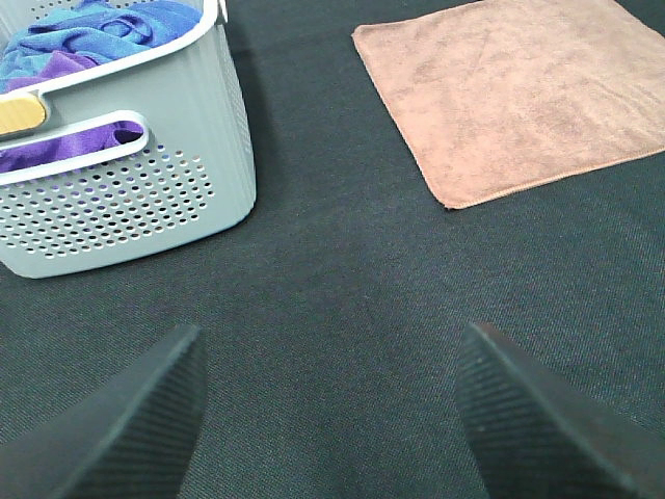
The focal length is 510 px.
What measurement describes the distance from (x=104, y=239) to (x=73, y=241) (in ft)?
0.074

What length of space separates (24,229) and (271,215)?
19.7 cm

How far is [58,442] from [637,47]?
26.94 inches

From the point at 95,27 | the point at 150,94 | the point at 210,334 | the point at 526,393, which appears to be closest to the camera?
the point at 526,393

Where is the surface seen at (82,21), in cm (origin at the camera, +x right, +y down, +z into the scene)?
(-24.9, -20.6, 52.0)

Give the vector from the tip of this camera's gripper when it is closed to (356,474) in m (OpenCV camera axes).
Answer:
(0.017, 0.127, 0.210)

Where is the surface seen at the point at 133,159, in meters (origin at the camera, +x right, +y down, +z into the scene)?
(-0.139, -0.048, 0.365)

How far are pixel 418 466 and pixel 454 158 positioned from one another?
0.946 feet

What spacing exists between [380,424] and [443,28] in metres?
0.500

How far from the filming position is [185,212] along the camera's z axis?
1.383 ft

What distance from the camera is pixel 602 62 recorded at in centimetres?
57.6

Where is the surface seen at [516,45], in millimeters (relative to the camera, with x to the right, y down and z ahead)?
(221, -215, 613)

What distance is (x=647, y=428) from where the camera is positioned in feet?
1.085

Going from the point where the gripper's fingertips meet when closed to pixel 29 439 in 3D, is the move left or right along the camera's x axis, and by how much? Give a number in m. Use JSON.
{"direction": "left", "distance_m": 0.042}

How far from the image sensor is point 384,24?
67.1 centimetres

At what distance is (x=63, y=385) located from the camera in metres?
0.391

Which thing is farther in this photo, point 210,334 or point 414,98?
point 414,98

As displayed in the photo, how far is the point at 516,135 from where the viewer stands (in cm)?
51.6

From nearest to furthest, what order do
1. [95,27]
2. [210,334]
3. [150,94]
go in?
[150,94], [210,334], [95,27]

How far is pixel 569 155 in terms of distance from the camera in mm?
491

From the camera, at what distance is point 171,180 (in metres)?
0.391

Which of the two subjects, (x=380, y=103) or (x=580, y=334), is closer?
(x=580, y=334)

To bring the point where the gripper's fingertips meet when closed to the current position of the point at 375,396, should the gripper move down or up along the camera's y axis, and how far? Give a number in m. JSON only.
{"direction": "down", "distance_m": 0.088}

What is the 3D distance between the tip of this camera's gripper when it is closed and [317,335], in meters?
0.281

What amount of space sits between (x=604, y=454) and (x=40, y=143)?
0.362 m

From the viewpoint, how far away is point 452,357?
1.231ft

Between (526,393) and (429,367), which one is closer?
(526,393)
